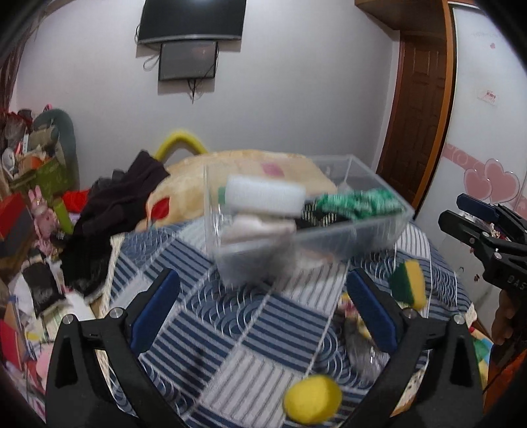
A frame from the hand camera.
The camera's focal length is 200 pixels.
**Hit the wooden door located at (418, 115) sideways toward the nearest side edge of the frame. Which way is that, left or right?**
right

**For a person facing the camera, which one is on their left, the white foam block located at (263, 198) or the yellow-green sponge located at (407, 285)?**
the yellow-green sponge

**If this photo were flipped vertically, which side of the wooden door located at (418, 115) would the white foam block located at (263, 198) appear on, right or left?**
left

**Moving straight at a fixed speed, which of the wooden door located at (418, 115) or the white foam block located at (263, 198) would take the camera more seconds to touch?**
the wooden door

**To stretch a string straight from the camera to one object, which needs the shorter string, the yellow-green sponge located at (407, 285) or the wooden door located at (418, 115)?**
the yellow-green sponge

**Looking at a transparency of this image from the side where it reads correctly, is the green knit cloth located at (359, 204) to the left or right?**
right

